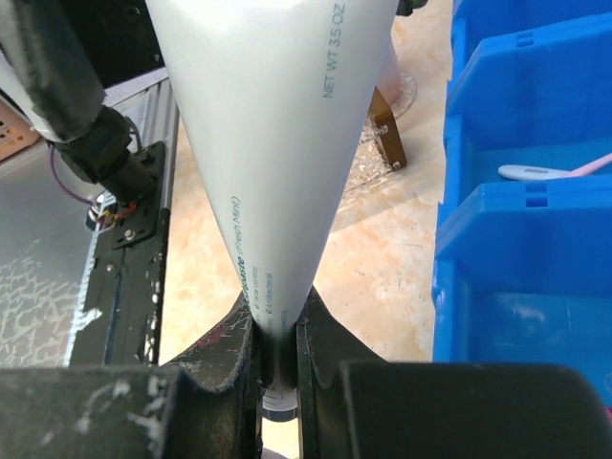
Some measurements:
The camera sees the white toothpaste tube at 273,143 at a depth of 6.7 cm.
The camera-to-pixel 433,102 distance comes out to 48.6 cm.
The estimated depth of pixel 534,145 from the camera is 39.4 cm.
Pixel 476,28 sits 46.3 cm from the camera.
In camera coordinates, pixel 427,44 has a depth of 55.2 cm.
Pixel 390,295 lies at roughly 37.1 cm from the camera.
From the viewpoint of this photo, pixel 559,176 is 36.0 cm away.
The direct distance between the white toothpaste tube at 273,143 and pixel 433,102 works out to 46.6 cm.
